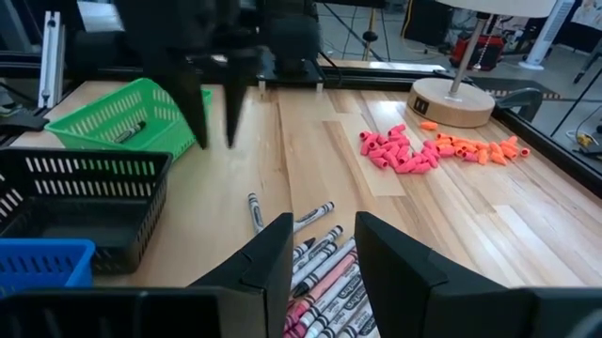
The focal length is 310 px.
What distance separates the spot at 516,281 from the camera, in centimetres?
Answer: 26.8 centimetres
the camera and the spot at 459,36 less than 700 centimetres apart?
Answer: yes
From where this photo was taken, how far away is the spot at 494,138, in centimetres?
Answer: 47.8 centimetres
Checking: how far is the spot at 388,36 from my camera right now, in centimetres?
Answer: 383.4 centimetres
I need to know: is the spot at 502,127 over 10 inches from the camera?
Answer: yes
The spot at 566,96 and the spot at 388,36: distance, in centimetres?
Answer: 198.5 centimetres
